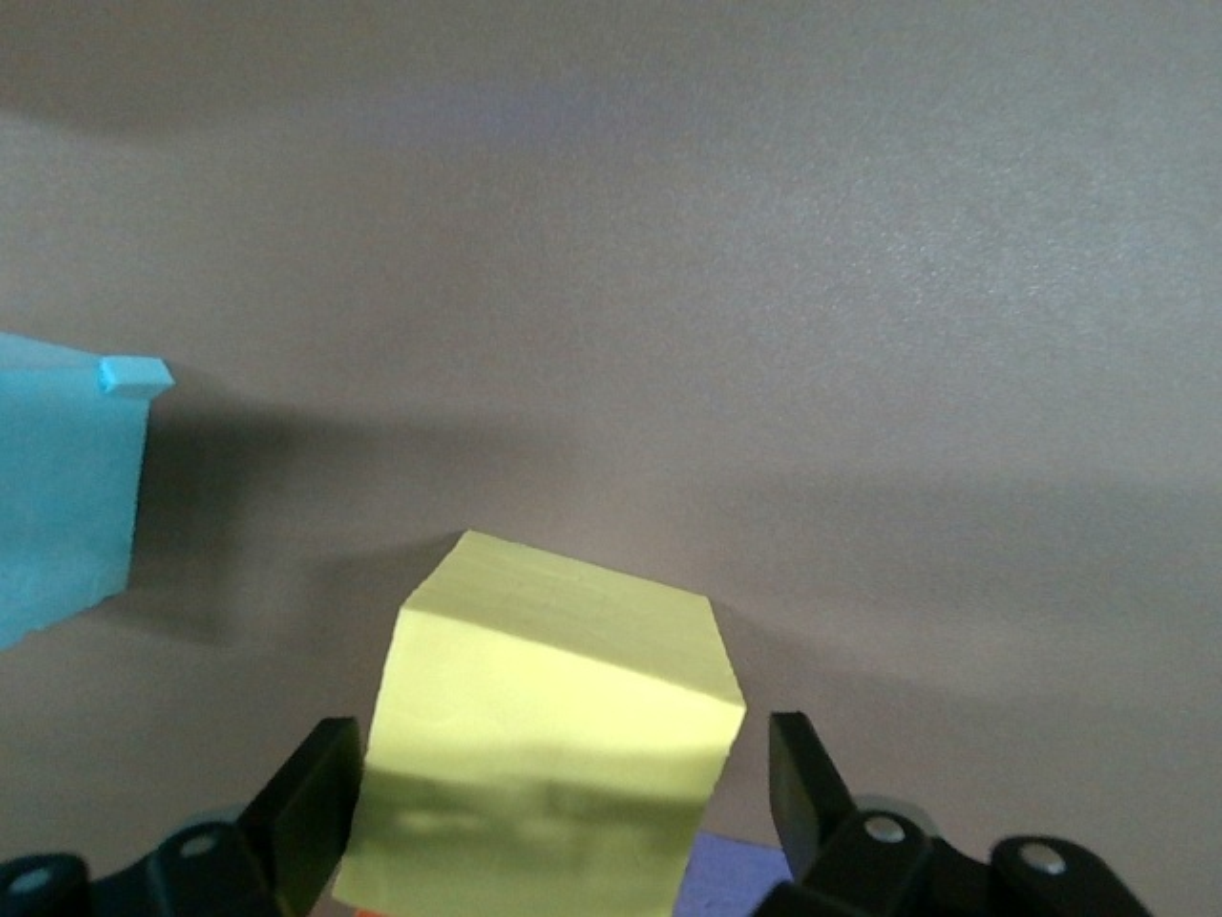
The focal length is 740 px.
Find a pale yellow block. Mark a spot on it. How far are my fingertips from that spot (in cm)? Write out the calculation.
Where the fingertips would meet: at (566, 730), depth: about 16.4 cm
Pale yellow block: at (558, 717), depth: about 12.8 cm
Forward = object depth - fingertip depth = 12.8 - 16.4 = -3.6 cm
Right of the fingertips: about 0.1 cm
Down from the fingertips: about -1.5 cm
Total distance = sqrt(forward^2 + right^2 + down^2) = sqrt((-3.6)^2 + 0.1^2 + (-1.5)^2) = 3.9 cm
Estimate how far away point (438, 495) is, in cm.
18.5
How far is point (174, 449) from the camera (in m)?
0.184
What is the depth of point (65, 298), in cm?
17.9
